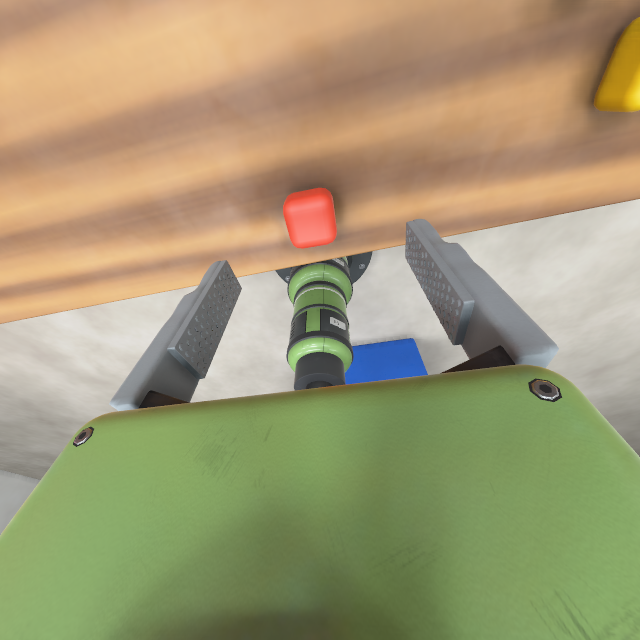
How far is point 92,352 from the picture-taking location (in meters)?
1.458

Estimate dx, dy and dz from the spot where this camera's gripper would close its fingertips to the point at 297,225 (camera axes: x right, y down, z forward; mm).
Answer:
(-12, -25, 13)

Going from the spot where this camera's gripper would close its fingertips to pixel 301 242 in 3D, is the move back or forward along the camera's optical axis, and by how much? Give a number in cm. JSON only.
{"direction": "forward", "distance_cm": 2.1}

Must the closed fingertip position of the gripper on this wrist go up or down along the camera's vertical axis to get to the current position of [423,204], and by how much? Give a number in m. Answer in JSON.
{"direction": "up", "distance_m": 0.048}

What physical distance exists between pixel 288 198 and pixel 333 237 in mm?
38

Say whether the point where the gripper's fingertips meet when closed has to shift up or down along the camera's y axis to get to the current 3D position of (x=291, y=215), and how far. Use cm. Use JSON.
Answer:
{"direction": "up", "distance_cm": 3.0}

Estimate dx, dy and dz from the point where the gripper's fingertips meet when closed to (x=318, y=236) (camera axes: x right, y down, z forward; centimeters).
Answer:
(0.2, -2.0, 1.8)

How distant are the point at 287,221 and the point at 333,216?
1.20 inches

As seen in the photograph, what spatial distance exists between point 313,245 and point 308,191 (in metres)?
0.034

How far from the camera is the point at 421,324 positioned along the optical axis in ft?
4.219

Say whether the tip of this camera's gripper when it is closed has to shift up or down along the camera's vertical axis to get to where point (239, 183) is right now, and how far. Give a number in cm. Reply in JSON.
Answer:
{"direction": "up", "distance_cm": 5.8}

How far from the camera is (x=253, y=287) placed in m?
1.121

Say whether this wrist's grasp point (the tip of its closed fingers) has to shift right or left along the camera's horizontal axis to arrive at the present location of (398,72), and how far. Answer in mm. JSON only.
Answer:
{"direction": "right", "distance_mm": 45}

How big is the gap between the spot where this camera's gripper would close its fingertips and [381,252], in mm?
929

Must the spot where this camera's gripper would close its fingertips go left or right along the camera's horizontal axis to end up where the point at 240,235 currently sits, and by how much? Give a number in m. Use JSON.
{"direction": "left", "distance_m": 0.061}

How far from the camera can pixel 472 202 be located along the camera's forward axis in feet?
0.561

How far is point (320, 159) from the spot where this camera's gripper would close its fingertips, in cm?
6.9

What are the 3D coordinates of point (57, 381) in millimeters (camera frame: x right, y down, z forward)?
(-1874, 439, 1682)

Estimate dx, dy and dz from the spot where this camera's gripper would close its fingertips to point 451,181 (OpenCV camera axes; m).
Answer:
(0.093, -0.058, 0.020)

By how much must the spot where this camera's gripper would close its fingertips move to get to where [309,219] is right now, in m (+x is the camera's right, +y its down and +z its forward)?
(-0.004, -0.028, 0.011)
